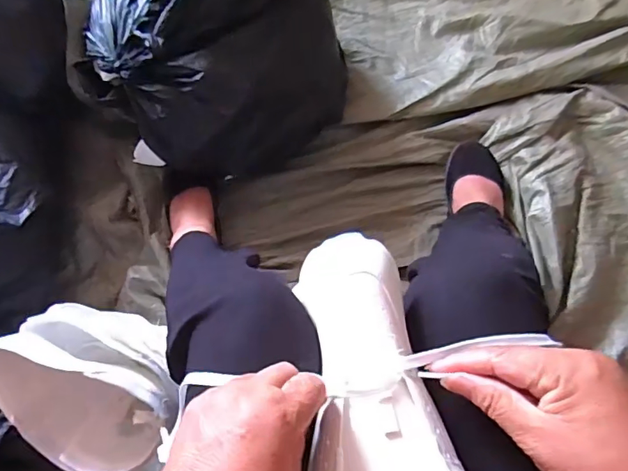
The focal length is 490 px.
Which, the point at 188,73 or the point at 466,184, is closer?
the point at 188,73

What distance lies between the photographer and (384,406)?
0.328 metres

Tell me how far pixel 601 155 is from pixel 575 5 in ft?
0.942

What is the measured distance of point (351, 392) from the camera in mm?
330

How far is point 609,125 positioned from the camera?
89.6cm

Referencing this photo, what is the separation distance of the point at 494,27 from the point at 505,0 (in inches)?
2.45

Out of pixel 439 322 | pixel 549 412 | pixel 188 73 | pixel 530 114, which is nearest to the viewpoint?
pixel 549 412

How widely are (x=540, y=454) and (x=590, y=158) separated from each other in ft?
2.428

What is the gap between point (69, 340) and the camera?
53.5 centimetres

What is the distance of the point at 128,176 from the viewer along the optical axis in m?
0.842

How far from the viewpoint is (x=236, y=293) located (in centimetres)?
39.7

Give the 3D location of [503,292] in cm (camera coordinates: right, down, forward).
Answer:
(14.1, 4.7, 39.5)

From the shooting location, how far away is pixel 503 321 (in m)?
0.379

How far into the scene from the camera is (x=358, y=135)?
893 millimetres

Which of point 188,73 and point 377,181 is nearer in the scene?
point 188,73

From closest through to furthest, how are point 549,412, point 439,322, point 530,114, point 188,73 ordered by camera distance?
point 549,412, point 439,322, point 188,73, point 530,114

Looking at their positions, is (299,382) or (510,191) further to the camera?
(510,191)

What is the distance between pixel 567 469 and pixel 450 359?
8.7 cm

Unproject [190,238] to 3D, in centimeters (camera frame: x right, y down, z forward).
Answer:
(-18.3, 0.8, 70.3)

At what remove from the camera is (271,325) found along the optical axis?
1.239ft

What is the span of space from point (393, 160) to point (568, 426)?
661 mm

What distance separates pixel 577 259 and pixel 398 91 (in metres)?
0.397

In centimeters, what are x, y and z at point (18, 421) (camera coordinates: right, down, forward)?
(-33.9, 21.4, 50.9)
